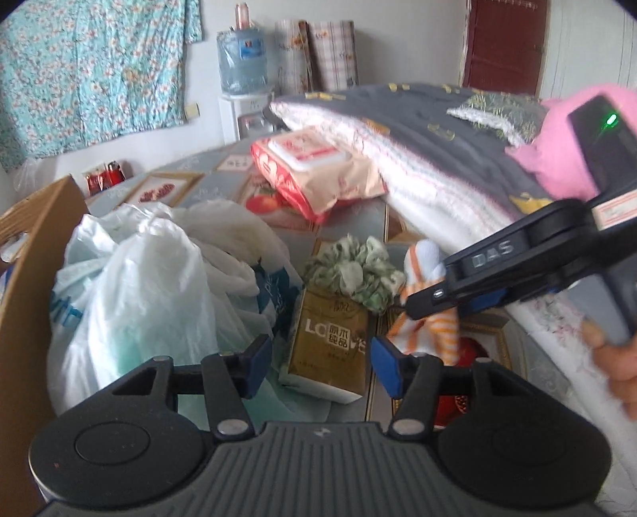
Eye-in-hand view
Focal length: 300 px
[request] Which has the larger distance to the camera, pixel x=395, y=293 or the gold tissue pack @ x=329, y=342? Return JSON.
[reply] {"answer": "pixel x=395, y=293"}
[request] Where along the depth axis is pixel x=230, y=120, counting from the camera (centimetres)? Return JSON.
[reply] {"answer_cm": 139.0}
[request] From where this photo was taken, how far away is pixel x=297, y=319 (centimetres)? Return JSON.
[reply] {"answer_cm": 18.9}
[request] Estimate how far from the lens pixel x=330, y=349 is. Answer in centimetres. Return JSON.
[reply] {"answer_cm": 17.9}
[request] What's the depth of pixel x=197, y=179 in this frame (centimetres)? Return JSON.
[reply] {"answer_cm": 41.1}
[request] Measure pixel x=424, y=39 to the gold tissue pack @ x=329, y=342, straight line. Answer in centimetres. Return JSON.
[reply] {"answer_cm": 241.0}
